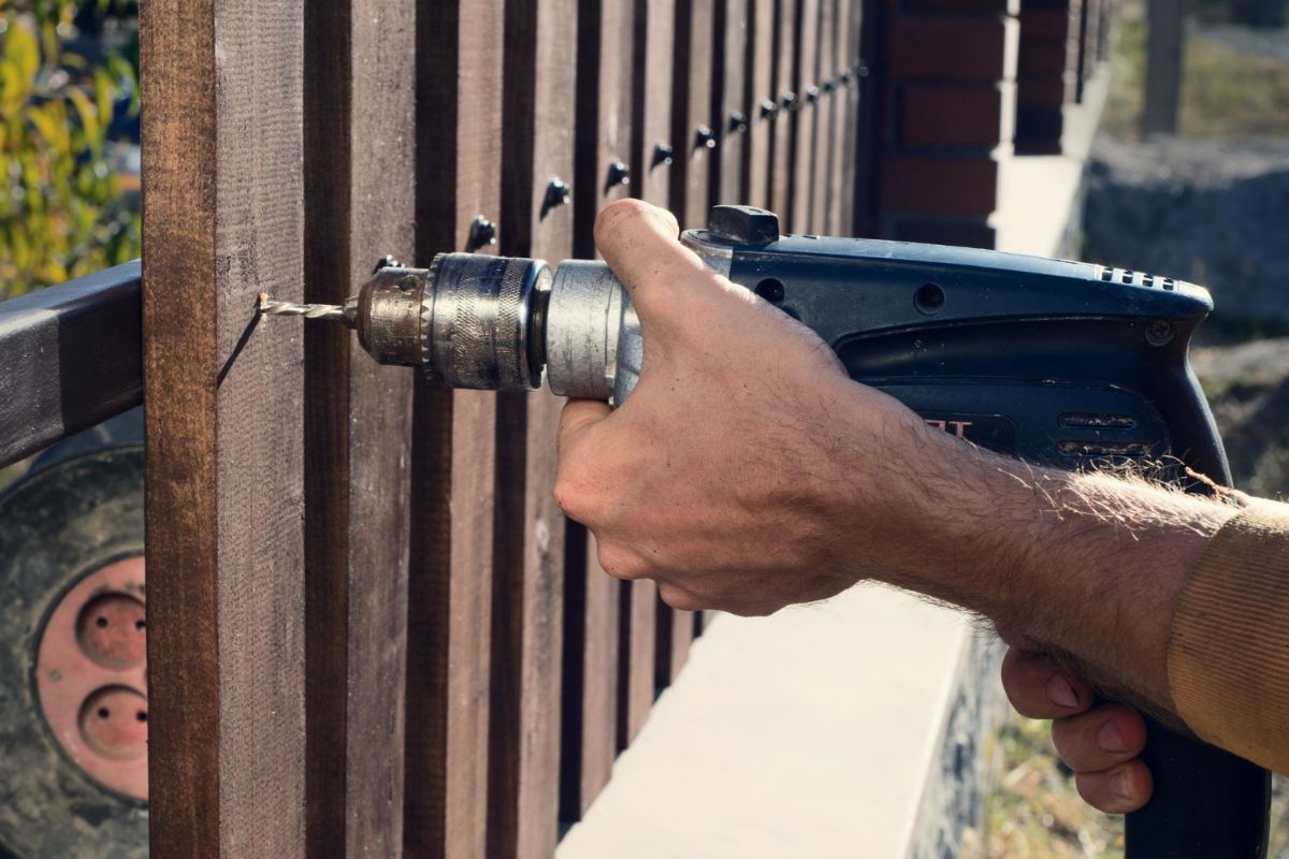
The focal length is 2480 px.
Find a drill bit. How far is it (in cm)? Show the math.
Pixel: (303, 309)
Edge pixels: (259, 304), (349, 316)
Size in the image = sqrt((349 - 259)^2 + (316 - 304)^2) = 91 px
True size: about 2.8 cm
Depth = focal length * true size / size in the image = 2480 * 2.8 / 91 = 76.3 cm
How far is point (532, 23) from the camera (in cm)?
94.4
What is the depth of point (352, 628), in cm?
84.4
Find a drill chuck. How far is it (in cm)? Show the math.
Pixel: (504, 323)
Edge pixels: (352, 308), (638, 339)
Size in the image = sqrt((638 - 352)^2 + (339 - 308)^2) = 288 px
True size: about 9.1 cm
Depth = focal length * true size / size in the image = 2480 * 9.1 / 288 = 78.4 cm
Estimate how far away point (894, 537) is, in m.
0.779
